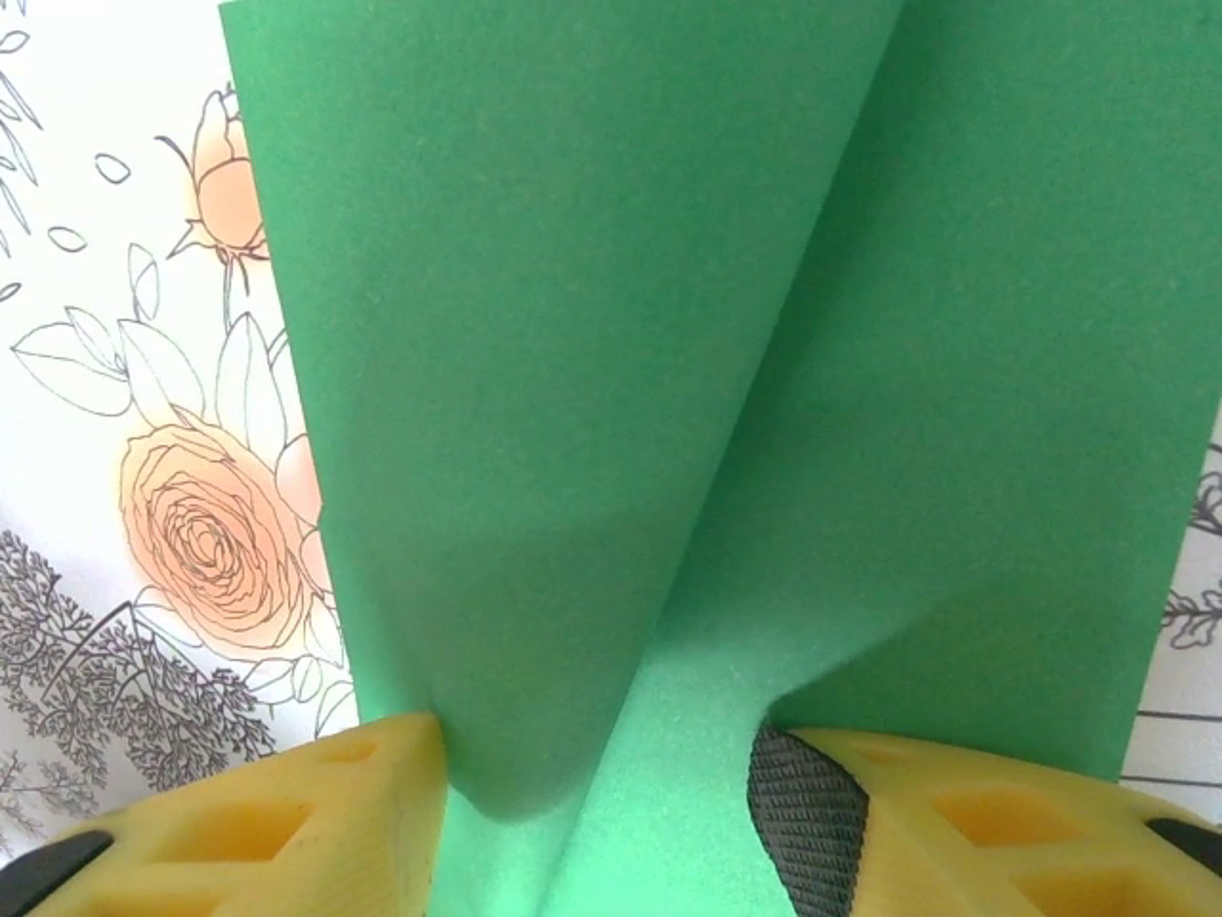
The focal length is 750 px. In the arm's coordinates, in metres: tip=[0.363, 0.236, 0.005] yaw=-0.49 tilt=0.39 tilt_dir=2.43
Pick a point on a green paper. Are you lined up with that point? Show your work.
Green paper: at (541, 214)
Where the gripper would land: (626, 742)
Gap right in the image ~ -0.004 m
Gap up in the image ~ 0.063 m
Image right, in the arm's axes = (cos(yaw), sin(yaw)) = (cos(-0.49), sin(-0.49)) = (0.882, -0.471)
Image up, in the arm's axes = (-sin(yaw), cos(yaw)) = (0.471, 0.882)
Move = gap right * image right + gap up * image up = -0.004 * (0.882, -0.471) + 0.063 * (0.471, 0.882) = (0.026, 0.057) m
Goal = tip + move = (0.363, 0.236) + (0.026, 0.057) = (0.389, 0.293) m
Distance to move = sqrt(0.026**2 + 0.057**2) = 0.063 m
Lined up (within 0.02 m)? 0.063 >= 0.02, so no
